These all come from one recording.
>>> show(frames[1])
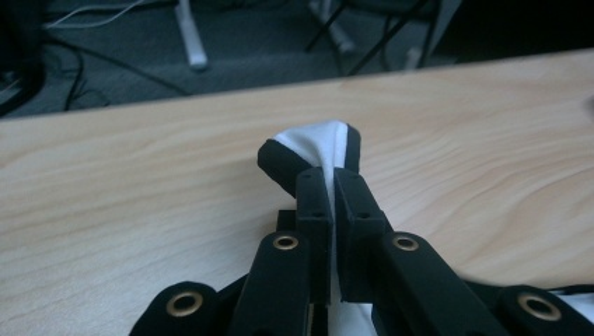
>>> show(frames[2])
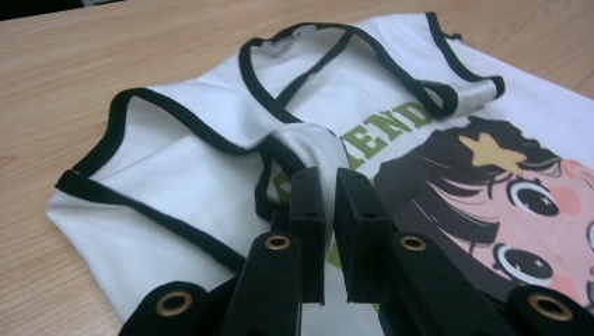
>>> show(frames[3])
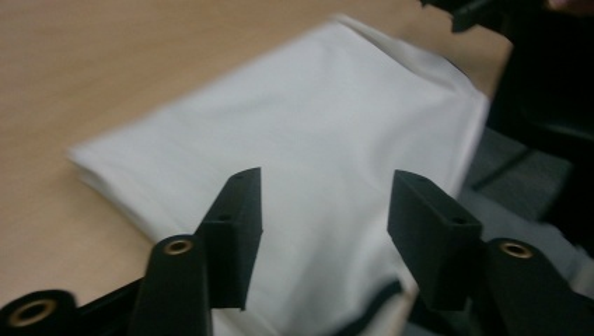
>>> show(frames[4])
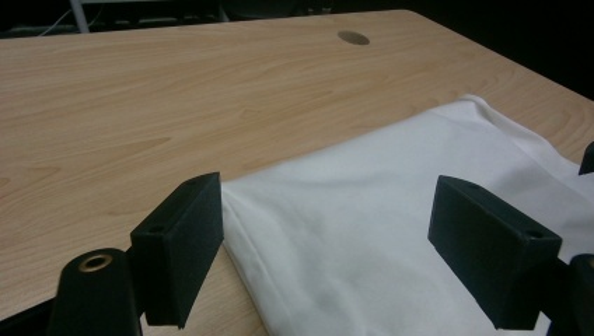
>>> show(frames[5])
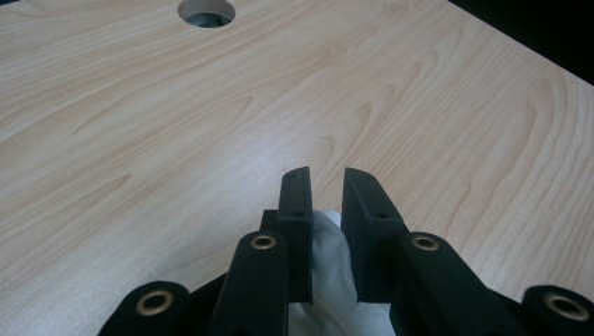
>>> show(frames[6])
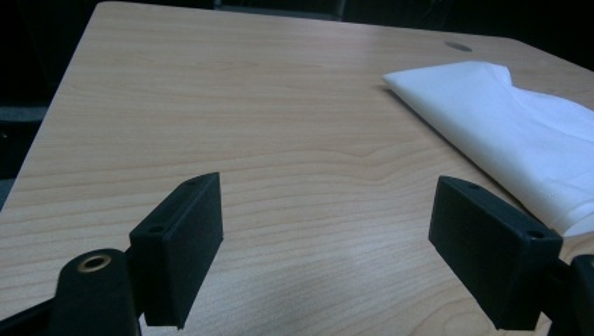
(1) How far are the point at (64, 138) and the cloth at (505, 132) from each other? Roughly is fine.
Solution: 300 millimetres
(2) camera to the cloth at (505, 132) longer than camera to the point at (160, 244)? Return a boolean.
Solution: True
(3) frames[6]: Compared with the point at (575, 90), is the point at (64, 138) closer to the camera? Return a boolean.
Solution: True
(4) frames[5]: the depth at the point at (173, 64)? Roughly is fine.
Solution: 229 millimetres
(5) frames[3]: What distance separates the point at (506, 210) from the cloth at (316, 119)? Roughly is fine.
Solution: 296 millimetres
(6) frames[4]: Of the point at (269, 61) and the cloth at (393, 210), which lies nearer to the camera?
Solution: The cloth at (393, 210)
